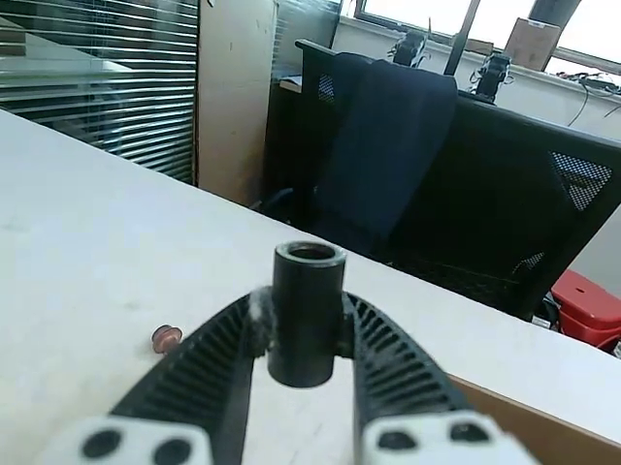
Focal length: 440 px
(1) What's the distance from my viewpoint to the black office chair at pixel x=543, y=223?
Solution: 26.6in.
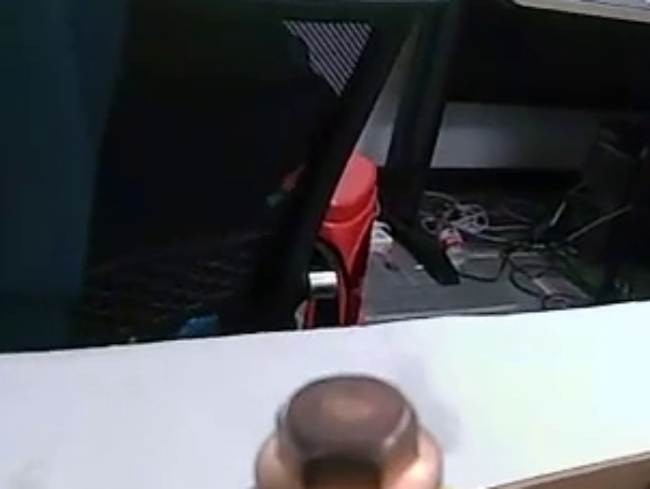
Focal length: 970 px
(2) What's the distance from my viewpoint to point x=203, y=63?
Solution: 27.8in.
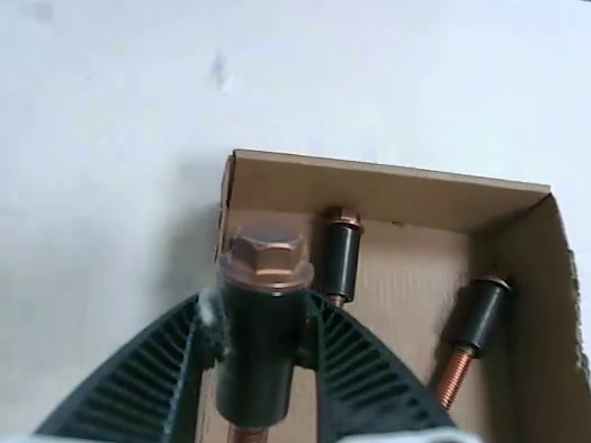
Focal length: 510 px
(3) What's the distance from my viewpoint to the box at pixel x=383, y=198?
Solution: 10.3in.
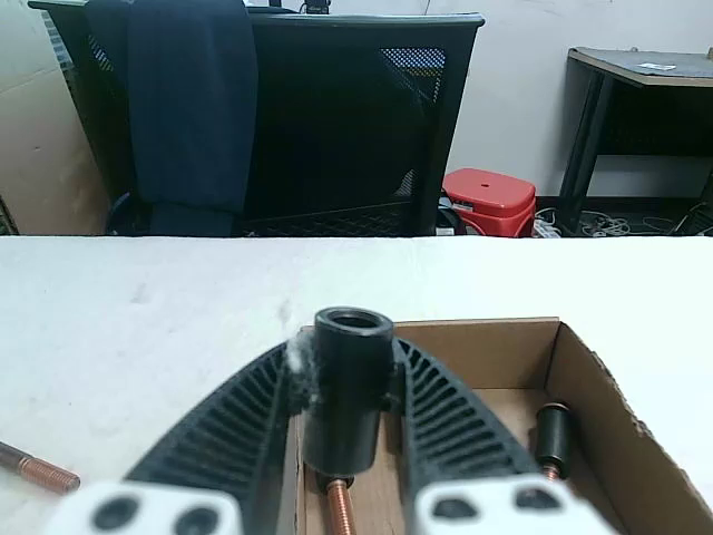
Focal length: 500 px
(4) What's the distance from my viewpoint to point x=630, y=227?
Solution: 119.9in.
